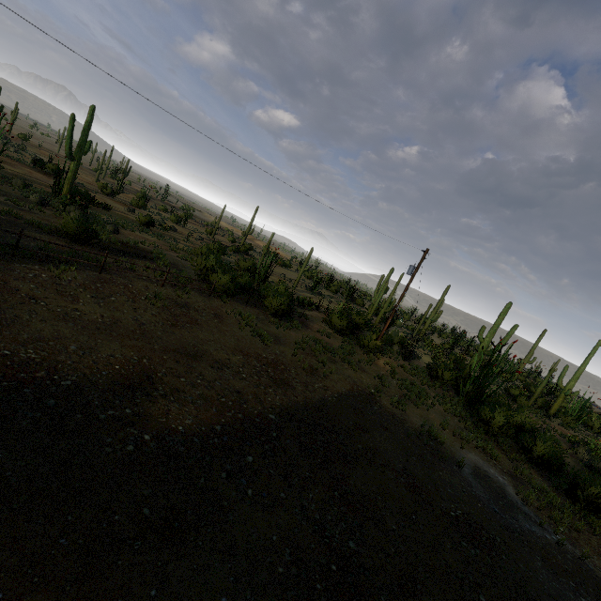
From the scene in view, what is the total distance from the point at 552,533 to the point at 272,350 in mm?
11192

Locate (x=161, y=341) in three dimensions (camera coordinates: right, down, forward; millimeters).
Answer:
(-4235, 1249, 9188)

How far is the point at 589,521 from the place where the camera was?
448 inches

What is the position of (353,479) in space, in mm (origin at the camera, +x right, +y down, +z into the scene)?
(1279, 4311, 7242)

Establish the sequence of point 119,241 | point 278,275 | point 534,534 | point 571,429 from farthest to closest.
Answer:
1. point 278,275
2. point 571,429
3. point 119,241
4. point 534,534

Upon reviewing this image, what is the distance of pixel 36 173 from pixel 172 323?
40850mm

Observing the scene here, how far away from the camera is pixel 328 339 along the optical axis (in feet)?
63.4

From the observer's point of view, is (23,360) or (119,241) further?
(119,241)

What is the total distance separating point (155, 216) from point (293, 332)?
45.9 m

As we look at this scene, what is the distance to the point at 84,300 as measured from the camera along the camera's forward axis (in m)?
9.31

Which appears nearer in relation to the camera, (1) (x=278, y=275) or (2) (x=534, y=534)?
(2) (x=534, y=534)

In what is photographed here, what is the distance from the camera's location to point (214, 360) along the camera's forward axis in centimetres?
974

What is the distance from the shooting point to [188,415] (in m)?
6.48

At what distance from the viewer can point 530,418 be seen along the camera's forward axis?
722 inches

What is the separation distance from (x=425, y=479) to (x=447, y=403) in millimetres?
9668

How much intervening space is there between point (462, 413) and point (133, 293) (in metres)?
18.1

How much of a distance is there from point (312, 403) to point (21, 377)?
7.46 metres

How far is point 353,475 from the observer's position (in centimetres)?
739

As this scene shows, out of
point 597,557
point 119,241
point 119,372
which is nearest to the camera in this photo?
point 119,372

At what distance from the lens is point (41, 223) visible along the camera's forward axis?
16.2 metres

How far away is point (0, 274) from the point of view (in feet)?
28.1

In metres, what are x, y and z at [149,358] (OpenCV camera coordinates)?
(-3.97, 1.52, 7.92)

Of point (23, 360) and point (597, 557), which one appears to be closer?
point (23, 360)
